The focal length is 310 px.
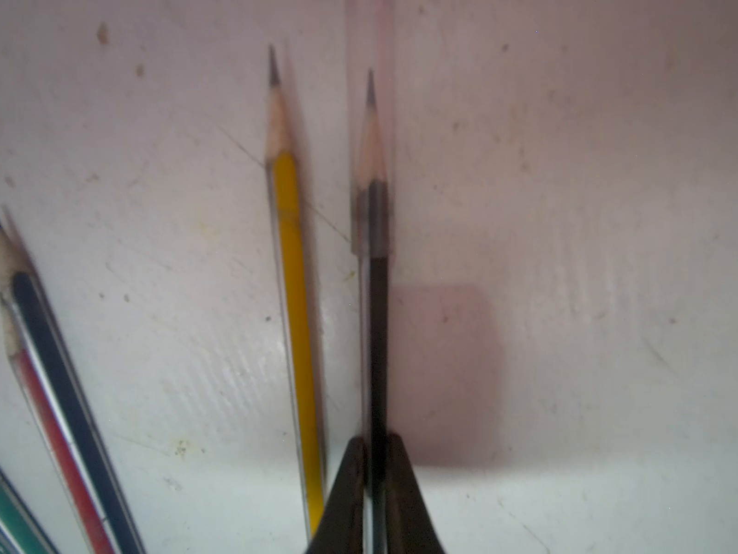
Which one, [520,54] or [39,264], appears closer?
[520,54]

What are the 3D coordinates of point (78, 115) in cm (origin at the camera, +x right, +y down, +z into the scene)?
(-6.9, -3.6, 7.6)

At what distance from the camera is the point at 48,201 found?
8.4 cm

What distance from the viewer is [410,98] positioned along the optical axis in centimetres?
6.5

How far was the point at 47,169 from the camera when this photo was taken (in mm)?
81

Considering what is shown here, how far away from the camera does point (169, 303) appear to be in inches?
3.51

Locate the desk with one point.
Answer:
[620,191]

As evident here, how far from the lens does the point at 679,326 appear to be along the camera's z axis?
72mm

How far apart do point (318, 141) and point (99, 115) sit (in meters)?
0.053

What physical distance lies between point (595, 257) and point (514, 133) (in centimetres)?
3.3

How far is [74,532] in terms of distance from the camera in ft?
0.443

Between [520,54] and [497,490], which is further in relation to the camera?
[497,490]

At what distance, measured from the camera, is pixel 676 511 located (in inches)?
3.48

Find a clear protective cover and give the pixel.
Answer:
[370, 221]

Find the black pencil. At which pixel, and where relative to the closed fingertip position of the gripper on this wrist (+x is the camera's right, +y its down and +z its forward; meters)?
[377,335], offset (-0.001, -0.036, -0.012)

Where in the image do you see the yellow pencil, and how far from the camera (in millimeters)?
(294, 288), 82 millimeters

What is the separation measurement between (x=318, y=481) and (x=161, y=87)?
11.2 centimetres

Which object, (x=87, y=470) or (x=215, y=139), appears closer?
(x=215, y=139)

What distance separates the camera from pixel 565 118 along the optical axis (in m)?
0.062

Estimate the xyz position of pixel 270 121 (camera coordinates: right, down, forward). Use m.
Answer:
(-0.022, -0.032, 0.070)
